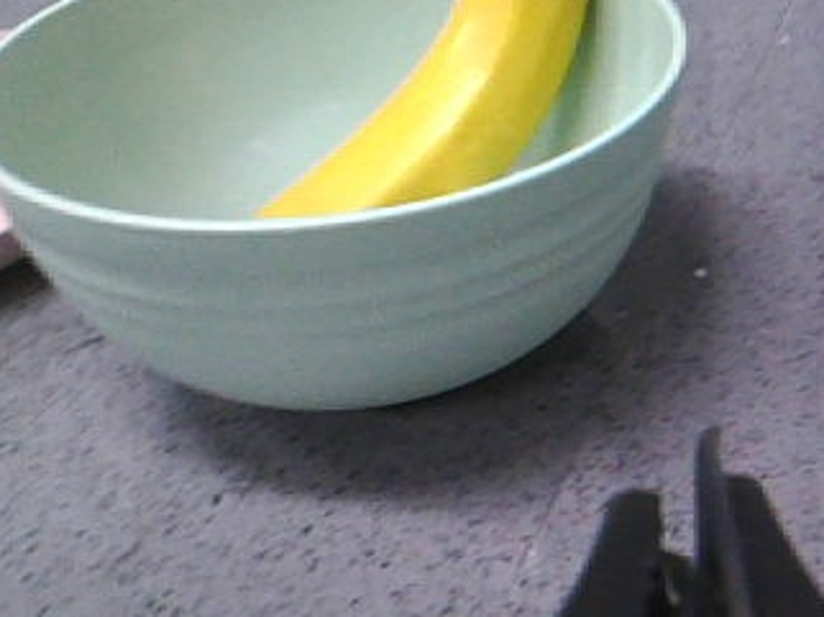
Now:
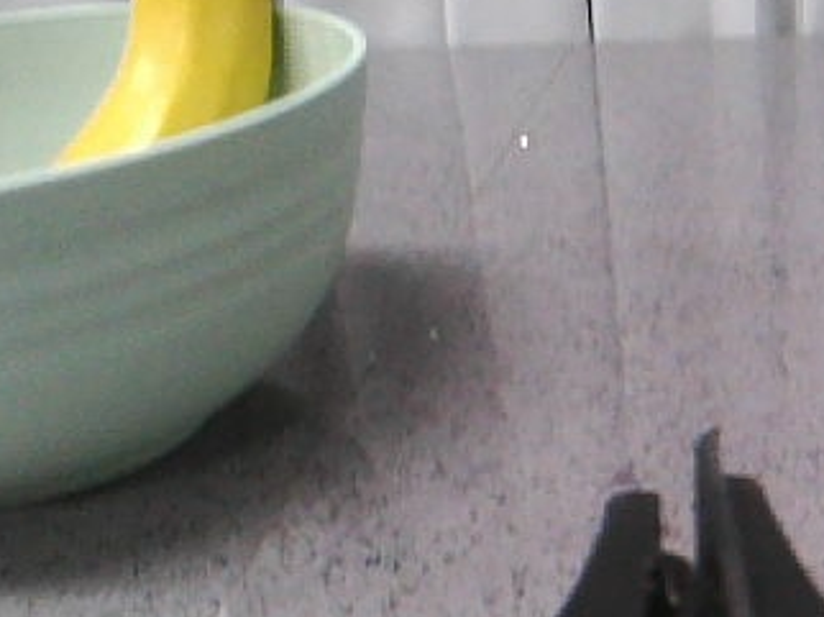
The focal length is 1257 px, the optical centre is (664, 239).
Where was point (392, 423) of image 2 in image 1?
[666, 372]
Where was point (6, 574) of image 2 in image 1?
[355, 479]
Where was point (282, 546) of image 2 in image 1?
[578, 490]
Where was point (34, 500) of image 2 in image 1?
[372, 408]
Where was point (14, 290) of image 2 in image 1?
[393, 286]
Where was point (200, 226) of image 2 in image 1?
[542, 234]
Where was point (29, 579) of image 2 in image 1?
[374, 488]
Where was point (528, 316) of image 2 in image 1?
[788, 265]
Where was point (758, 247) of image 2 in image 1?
out of view
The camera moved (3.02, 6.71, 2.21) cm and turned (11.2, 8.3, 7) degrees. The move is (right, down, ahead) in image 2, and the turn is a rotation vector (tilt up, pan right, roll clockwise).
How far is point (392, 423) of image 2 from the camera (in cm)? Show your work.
Same point in image 1: (666, 372)
Lens distortion: small
Corrected for the turn = (666, 372) rotated by (-11.2, -8.3, -7) degrees = (512, 642)
Shift in y = 642 - 423 = 219 px
Pixels from centre = 642 - 239 = 403 px
Depth = (focal length * move down - pixels from centre * move ahead) / shift = (1257 * 6.71 - 403 * 2.21) / 219 = (8434.47 - 890.63) / 219 = 7543.84 / 219 = 34.4 cm
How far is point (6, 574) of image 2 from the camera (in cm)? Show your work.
Same point in image 1: (355, 479)
Lens distortion: small
Corrected for the turn = (355, 479) rotated by (-11.2, -8.3, -7) degrees = (178, 819)
Shift in y = 819 - 574 = 245 px
Pixels from centre = 819 - 239 = 580 px
Depth = (focal length * move down - pixels from centre * move ahead) / shift = (1257 * 6.71 - 580 * 2.21) / 245 = (8434.47 - 1281.8) / 245 = 7152.67 / 245 = 29.2 cm
